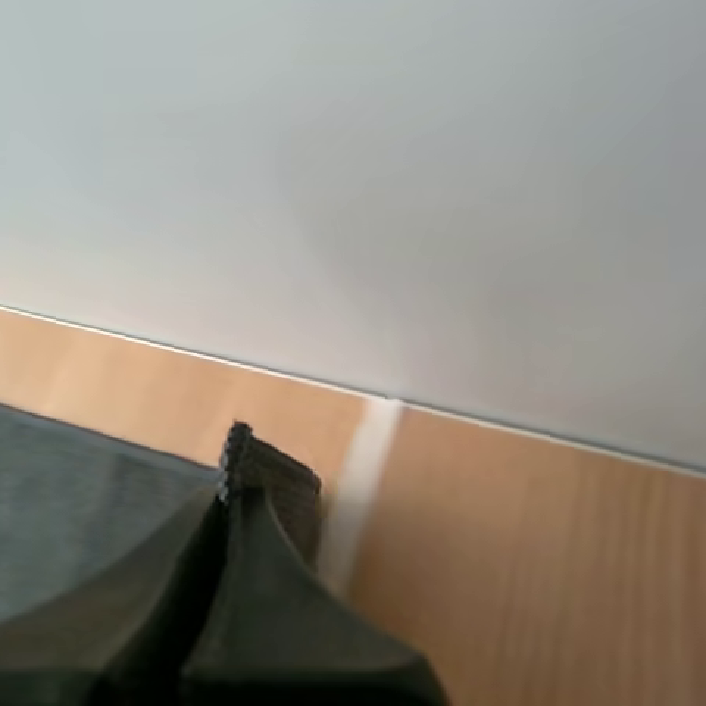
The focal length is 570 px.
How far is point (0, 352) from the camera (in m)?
0.278
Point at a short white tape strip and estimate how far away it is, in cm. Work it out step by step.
Position in the image: (365, 464)
Edges: (337, 488), (373, 499)
Size in pixels = √((373 - 337)² + (499 - 488)²) = 38 px
Real size ≈ 1.3 cm
Depth = focal length × real size / size in pixels = 570 × 1.3 / 38 = 19.5 cm
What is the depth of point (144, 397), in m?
0.242
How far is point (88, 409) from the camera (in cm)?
24.7
